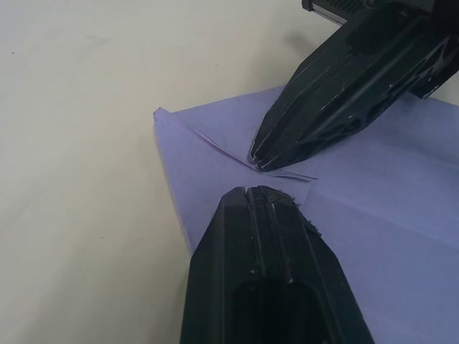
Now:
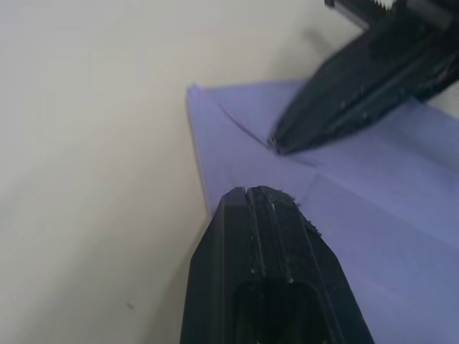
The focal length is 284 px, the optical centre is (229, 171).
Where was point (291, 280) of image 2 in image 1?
on the gripper
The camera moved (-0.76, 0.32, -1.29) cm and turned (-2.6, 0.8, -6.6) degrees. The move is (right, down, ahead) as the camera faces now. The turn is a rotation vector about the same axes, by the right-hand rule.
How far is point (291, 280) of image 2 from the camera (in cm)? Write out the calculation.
In image 1: it moves with the camera, so can't triangulate
Depth ≈ 5.5 cm
